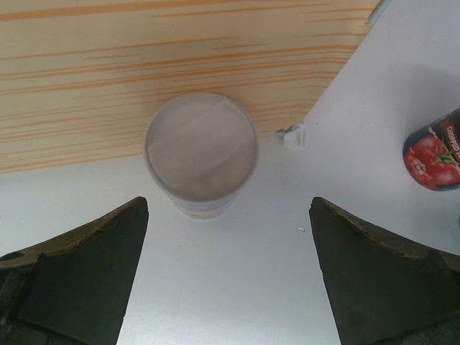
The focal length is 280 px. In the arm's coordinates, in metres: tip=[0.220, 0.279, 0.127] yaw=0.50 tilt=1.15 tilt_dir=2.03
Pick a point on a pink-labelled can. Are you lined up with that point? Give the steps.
Pink-labelled can: pixel (202, 140)
Going straight down, the gripper lands at: (225, 209)
Error right in the image ≈ -0.015 m
Error up in the image ≈ 0.037 m
Image right, in the arm's axes = (cos(yaw), sin(yaw)) = (cos(0.50), sin(0.50)) = (0.878, 0.479)
Image up, in the arm's axes = (-sin(yaw), cos(yaw)) = (-0.479, 0.878)
Move = error right × image right + error up × image up = -0.015 × (0.878, 0.479) + 0.037 × (-0.479, 0.878) = (-0.031, 0.025) m
New position = tip + move = (0.220, 0.279) + (-0.031, 0.025) = (0.189, 0.304) m
Length of the move = √((-0.031)² + 0.025²) = 0.040 m
Lined up (within 0.02 m)? 0.040 ≥ 0.02, so no
